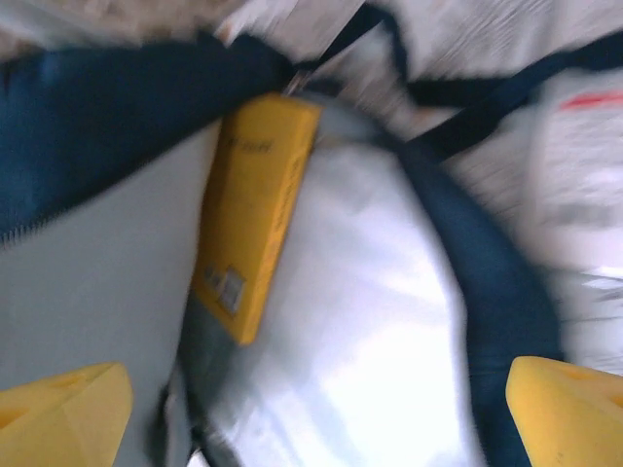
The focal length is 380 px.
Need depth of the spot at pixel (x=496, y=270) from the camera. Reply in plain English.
Roughly 0.189 metres from the viewpoint.
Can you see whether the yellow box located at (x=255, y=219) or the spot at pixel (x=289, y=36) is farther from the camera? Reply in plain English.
That's the spot at pixel (x=289, y=36).
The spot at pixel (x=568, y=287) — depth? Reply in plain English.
Estimated at 0.211 metres.
